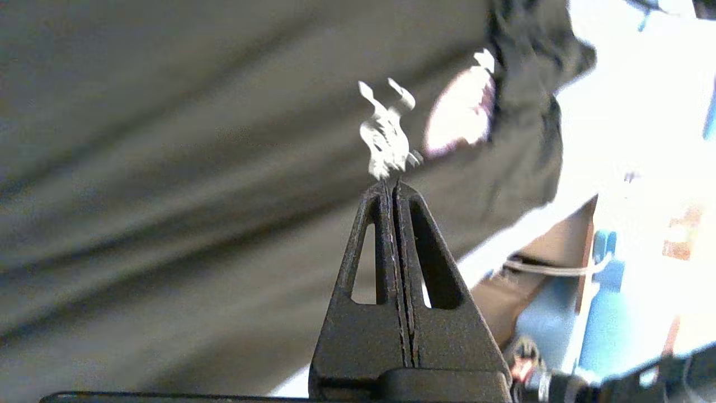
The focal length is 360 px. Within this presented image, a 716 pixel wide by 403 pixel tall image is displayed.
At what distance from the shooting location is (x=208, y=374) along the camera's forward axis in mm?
174

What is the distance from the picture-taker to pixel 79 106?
0.426ft

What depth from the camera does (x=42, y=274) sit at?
12.8cm

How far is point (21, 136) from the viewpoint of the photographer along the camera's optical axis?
0.395 ft

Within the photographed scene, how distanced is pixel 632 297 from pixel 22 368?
1.428 meters

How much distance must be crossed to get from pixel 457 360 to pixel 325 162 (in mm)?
159

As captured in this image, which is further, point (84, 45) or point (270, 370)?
point (270, 370)

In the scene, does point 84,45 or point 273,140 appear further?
point 273,140

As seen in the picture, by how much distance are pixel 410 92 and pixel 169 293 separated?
0.190 metres

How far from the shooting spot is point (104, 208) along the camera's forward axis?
140 millimetres

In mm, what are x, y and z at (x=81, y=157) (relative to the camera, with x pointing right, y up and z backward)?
(-102, 18, -133)

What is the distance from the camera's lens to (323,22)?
194mm

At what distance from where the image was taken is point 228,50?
0.537ft

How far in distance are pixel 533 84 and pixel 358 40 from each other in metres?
0.218

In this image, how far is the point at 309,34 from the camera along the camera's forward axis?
0.623 feet

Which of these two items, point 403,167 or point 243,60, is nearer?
point 243,60

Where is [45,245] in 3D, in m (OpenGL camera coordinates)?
(-0.111, -0.013, -0.128)

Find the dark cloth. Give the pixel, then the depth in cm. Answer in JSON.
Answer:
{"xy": [168, 168], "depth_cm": 15.4}
